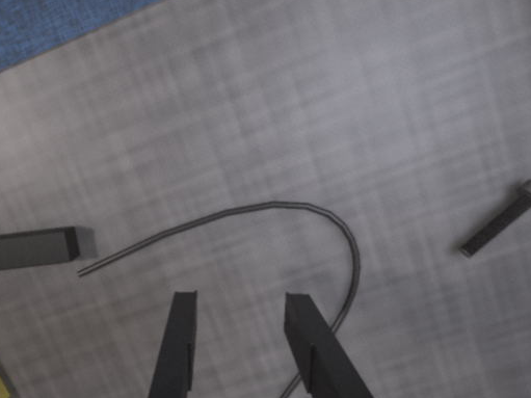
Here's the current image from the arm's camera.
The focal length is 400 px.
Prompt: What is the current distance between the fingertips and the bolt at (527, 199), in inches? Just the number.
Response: 5.0

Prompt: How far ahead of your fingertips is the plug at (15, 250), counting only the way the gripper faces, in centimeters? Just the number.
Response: 4.0

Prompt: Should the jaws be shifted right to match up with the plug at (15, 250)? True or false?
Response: False

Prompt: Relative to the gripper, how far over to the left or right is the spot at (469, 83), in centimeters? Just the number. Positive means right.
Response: 9.3

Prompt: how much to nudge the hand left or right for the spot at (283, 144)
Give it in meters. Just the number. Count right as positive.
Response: 0.020

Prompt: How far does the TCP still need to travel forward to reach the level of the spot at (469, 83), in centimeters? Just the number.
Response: 4.5

